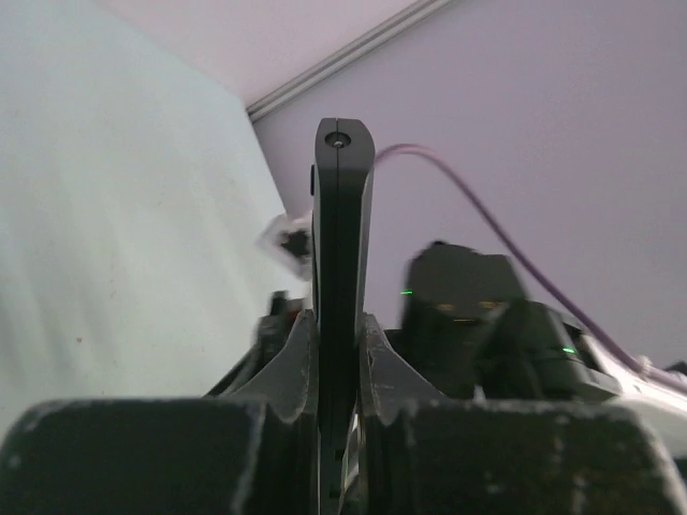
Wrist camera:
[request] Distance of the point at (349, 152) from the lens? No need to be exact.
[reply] 0.09m
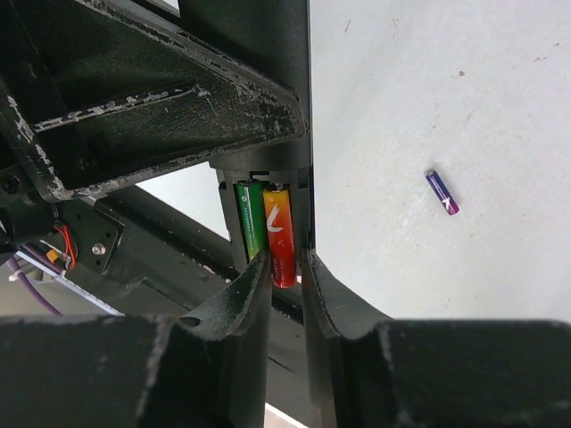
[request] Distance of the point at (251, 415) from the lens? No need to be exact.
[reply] 0.08m
